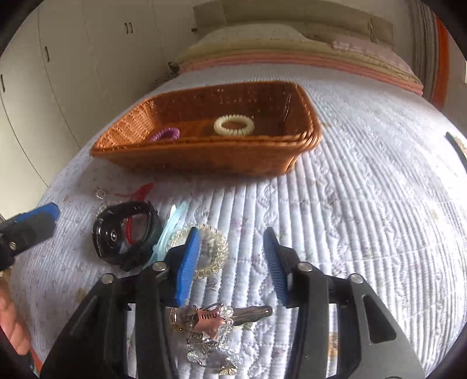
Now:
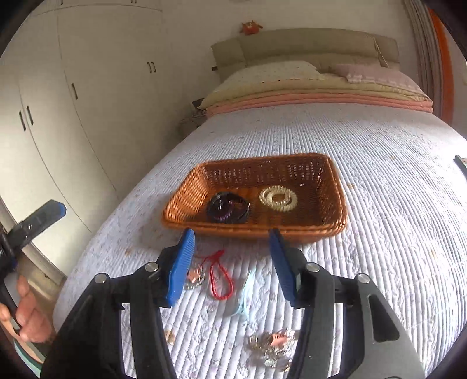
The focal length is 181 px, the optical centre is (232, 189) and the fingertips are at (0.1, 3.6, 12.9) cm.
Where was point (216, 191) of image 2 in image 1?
[163, 126]
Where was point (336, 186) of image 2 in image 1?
[307, 106]
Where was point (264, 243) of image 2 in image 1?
[205, 178]
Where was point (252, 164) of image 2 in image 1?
[205, 93]
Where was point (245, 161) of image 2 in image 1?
[198, 89]
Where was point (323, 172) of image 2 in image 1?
[291, 101]
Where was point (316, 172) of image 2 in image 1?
[283, 103]
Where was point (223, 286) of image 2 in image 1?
[142, 230]
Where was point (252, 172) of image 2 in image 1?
[204, 103]
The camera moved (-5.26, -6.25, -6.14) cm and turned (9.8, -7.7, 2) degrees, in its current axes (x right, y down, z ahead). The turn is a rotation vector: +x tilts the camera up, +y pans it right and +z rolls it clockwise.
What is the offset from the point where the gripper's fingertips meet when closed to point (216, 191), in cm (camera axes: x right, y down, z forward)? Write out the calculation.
Match in image 1: (163, 126)
Lens distortion: too large to triangulate
Depth by eye ~ 39.1 cm
Right of the camera = (x - centre x) * depth / focal length = (216 - 232) * 39.1 / 181 = -3.5 cm
Down from the camera = (y - centre y) * depth / focal length = (191 - 189) * 39.1 / 181 = 0.4 cm
From the fingertips = (right, down, depth) - fingertips = (-3.5, 0.4, 39.1) - (0.1, 3.6, 12.9) = (-3.6, -3.2, 26.2) cm
Would the fingertips close on that exact spot? no
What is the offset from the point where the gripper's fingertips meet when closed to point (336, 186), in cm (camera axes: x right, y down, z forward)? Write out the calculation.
Match in image 1: (307, 106)
Lens distortion: too large to triangulate
Depth by eye ~ 23.5 cm
Right of the camera ~ 15.4 cm
Down from the camera ~ -0.5 cm
From the fingertips = (right, down, depth) - fingertips = (15.4, -0.5, 23.5) - (0.1, 3.6, 12.9) = (15.3, -4.1, 10.6) cm
Would the fingertips close on that exact spot? no
